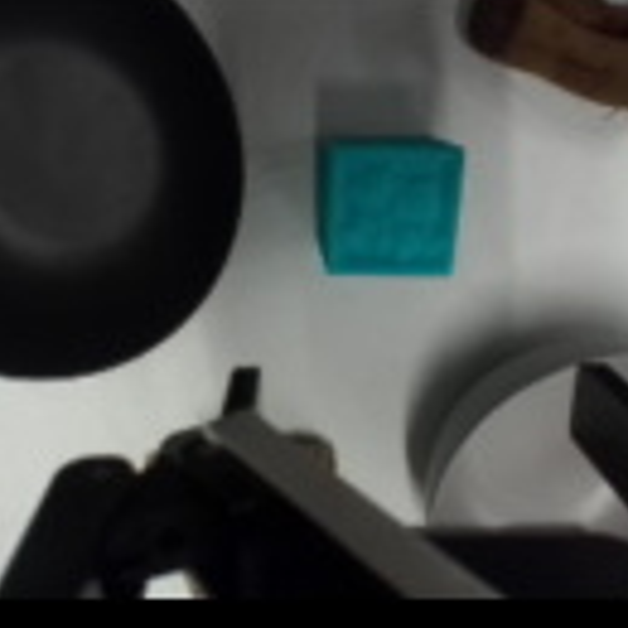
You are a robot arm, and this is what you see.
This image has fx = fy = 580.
the black bowl at (2, 176) distance from viewpoint	0.276 meters
the blue cube at (393, 205) camera distance	0.250 meters
Euclidean distance the black bowl at (2, 176) to the blue cube at (393, 205)	0.186 meters
